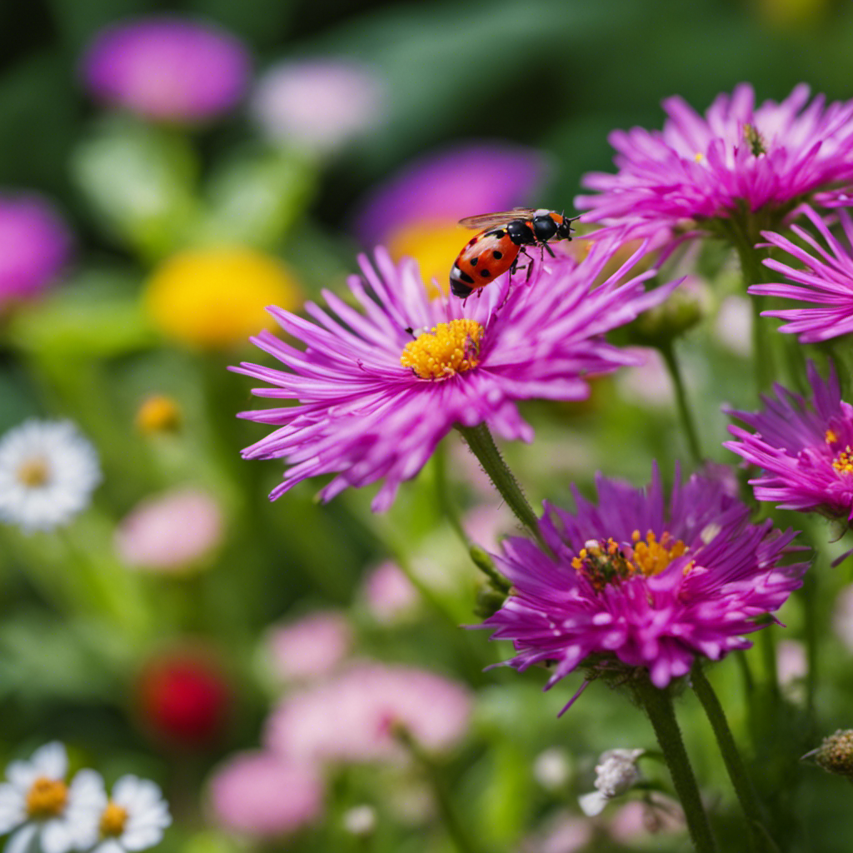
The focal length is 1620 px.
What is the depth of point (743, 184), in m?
0.14
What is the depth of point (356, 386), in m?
0.14
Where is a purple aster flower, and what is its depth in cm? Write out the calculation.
Position in the image: (433, 366)
Endpoints: (246, 417), (672, 284)
Size in the image = √((672 − 246)² + (417 − 284)²) = 446 px
Actual size ≈ 3.8 cm
Depth = focal length × actual size ÷ size in the image = 1620 × 3.8 ÷ 446 = 13.8 cm
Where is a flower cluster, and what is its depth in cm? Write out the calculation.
Position in the image: (643, 581)
Endpoints: (485, 623), (794, 548)
Size in the image = √((794 − 485)² + (623 − 548)²) = 318 px
Actual size ≈ 2.5 cm
Depth = focal length × actual size ÷ size in the image = 1620 × 2.5 ÷ 318 = 12.7 cm
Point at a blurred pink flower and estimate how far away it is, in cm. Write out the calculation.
Position in the image: (369, 715)
Endpoints: (267, 730), (470, 701)
Size in the image = √((470 − 267)² + (730 − 701)²) = 205 px
Actual size ≈ 2.5 cm
Depth = focal length × actual size ÷ size in the image = 1620 × 2.5 ÷ 205 = 19.8 cm
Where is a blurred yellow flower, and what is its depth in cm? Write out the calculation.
Position in the image: (218, 294)
Endpoints: (147, 305), (296, 284)
Size in the image = √((296 − 147)² + (305 − 284)²) = 150 px
Actual size ≈ 2.4 cm
Depth = focal length × actual size ÷ size in the image = 1620 × 2.4 ÷ 150 = 25.9 cm
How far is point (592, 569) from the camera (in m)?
0.13
